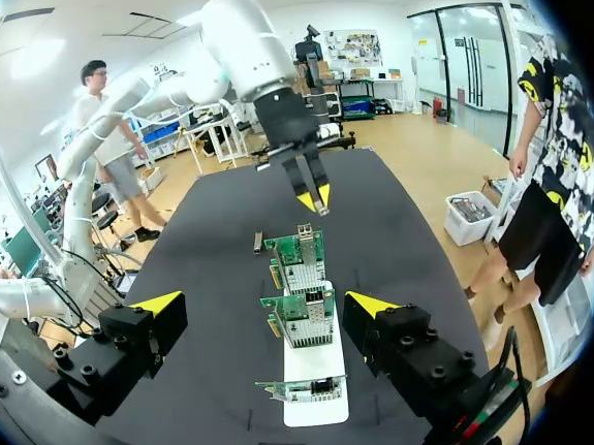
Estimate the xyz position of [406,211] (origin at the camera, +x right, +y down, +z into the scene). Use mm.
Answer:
(248, -24, 448)

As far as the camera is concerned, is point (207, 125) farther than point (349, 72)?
No

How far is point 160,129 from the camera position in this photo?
3.08 m

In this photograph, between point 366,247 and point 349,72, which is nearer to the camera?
point 366,247

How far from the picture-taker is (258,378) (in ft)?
0.79

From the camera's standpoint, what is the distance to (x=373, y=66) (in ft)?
9.63

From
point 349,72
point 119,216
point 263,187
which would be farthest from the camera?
point 349,72

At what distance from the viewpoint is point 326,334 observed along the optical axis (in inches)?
8.82

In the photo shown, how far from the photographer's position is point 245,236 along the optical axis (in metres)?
0.47

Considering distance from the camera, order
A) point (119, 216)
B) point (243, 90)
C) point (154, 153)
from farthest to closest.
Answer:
point (154, 153), point (119, 216), point (243, 90)

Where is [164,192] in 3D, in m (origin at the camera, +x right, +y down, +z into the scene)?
(-1.798, -0.412, 2.576)

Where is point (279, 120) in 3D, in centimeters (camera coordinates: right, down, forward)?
(-2.0, -13.0, 25.5)

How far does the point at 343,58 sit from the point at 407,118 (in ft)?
4.90

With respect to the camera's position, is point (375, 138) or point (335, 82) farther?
point (375, 138)

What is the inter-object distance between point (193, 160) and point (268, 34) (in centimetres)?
352.1

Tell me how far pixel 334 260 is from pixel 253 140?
284.9cm

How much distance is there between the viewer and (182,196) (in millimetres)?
2341

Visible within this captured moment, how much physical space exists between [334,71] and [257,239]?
12.111ft

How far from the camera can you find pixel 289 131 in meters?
0.24

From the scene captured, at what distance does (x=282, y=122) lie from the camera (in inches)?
9.98

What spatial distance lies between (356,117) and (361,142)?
0.91 meters

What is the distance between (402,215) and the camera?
441 millimetres

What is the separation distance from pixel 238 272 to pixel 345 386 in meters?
0.28
